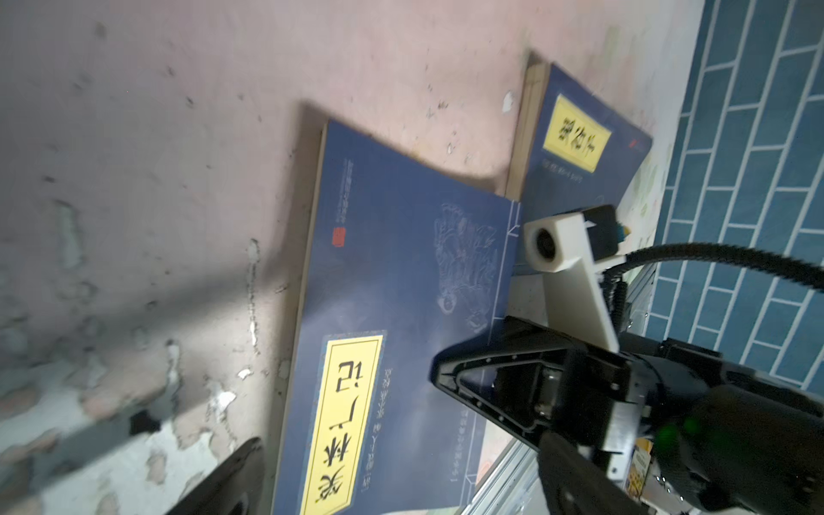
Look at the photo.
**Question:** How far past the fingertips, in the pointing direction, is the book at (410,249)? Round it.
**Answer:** Approx. 0.07 m.

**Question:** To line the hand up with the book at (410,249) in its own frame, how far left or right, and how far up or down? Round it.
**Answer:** 0.01 m right, then 0.04 m up.

